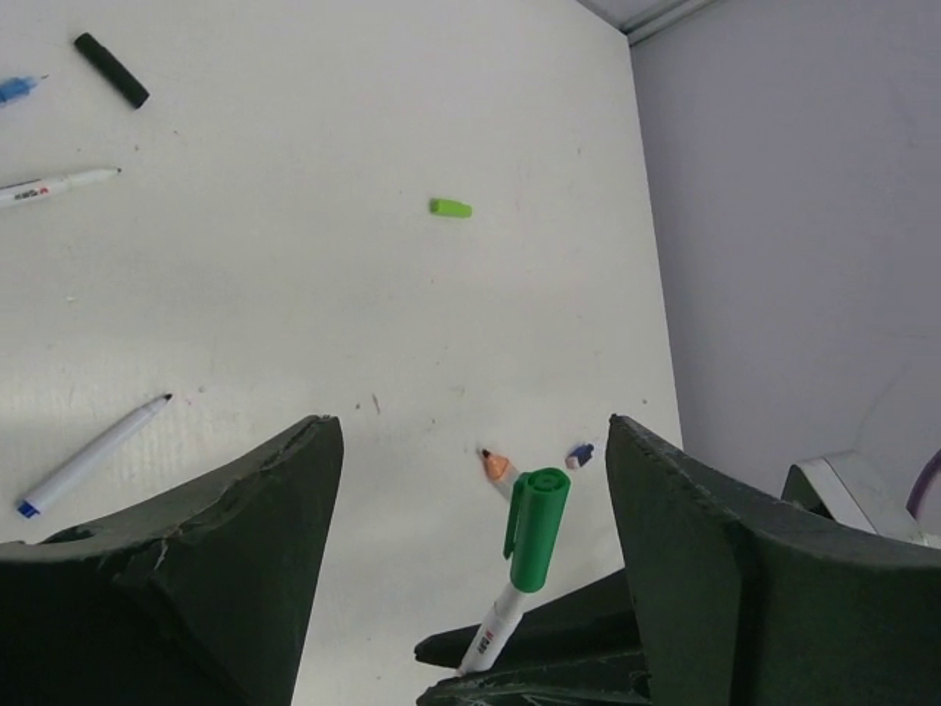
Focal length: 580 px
If y grows downward from the top of the photo, does the dark green cap seen at column 540, row 491 have a bigger y than the light green cap seen at column 443, row 206?
Answer:
yes
If you crop this photo from the top edge downward, is the dark green cap seen at column 540, row 491 the last of the two to be cut away, compared with the light green cap seen at column 443, row 206?
Answer:
yes
Would the light green cap seen at column 443, row 206 need a longer hook than the dark green cap seen at column 540, row 491 to pull it in to the camera?
Answer:
yes
